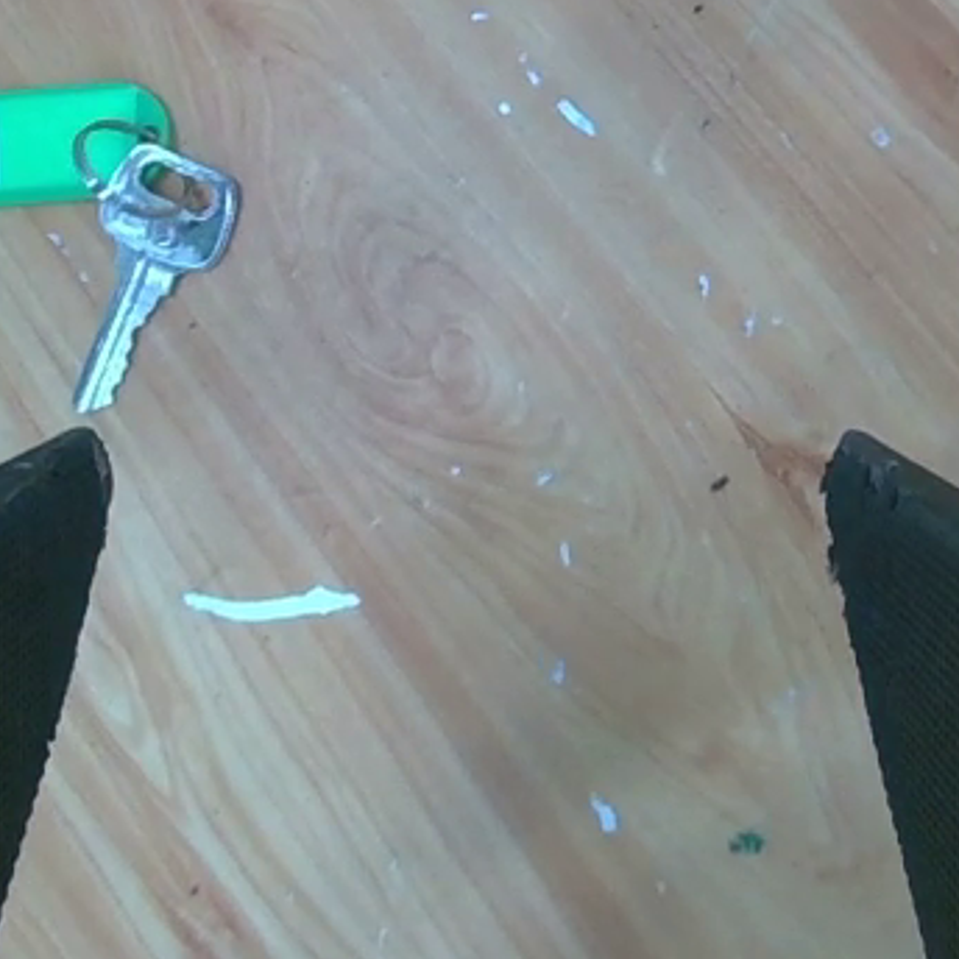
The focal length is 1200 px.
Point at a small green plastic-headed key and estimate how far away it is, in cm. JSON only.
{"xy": [15, 132], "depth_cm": 23.0}
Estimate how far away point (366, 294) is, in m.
0.224
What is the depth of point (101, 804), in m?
0.228
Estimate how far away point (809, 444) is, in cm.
21.1
